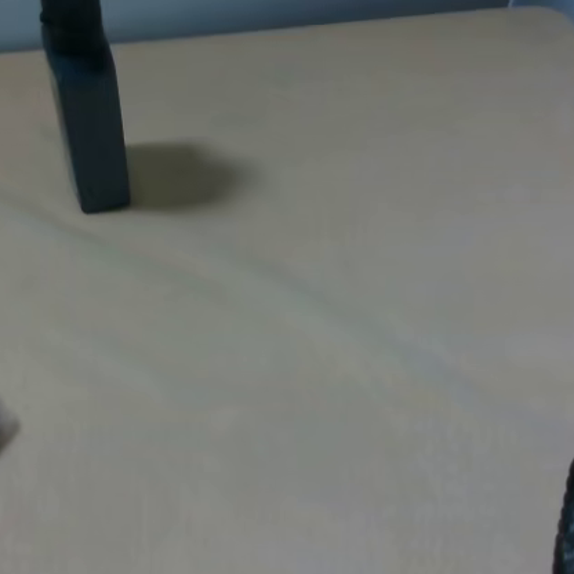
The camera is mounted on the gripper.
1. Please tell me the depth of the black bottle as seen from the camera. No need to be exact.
477 mm.
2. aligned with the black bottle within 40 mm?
Nope.
